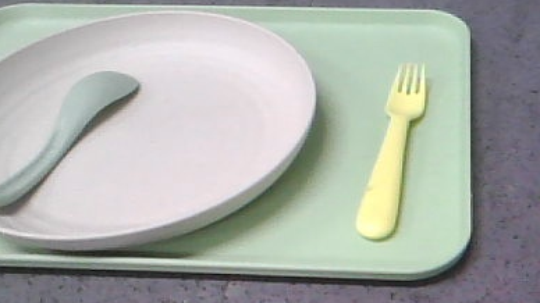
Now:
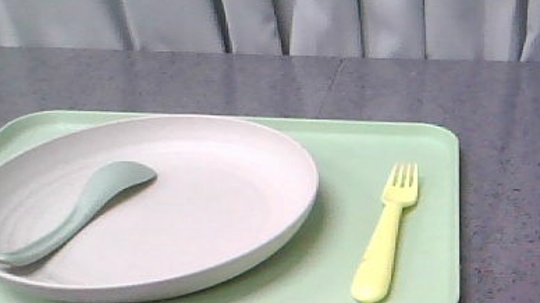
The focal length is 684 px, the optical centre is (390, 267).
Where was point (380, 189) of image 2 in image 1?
[384, 97]
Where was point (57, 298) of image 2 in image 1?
[47, 246]
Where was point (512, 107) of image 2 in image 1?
out of view
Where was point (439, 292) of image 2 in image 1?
[449, 224]
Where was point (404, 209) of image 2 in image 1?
[411, 122]
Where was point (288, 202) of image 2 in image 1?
[284, 115]
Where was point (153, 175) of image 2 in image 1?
[136, 86]
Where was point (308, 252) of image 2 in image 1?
[308, 176]
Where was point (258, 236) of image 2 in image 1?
[253, 158]
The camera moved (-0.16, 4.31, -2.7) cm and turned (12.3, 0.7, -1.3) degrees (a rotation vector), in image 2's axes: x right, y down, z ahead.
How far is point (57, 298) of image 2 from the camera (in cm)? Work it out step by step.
Match in image 1: (47, 246)
Lens distortion: small
Corrected for the turn = (47, 246) rotated by (-12.3, -0.7, 1.3) degrees = (30, 386)
Shift in y = 386 - 298 = 88 px
Pixels from centre = 386 - 267 = 119 px
Depth = (focal length · move down - pixels from centre · move ahead) / shift = (684 · 4.31 - 119 · (-2.7)) / 88 = (2948.04 - (-321.3)) / 88 = 3269.34 / 88 = 37.2 cm
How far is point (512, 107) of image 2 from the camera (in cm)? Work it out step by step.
Match in image 1: out of view, so can't triangulate
Depth by eye ≈ 64.2 cm
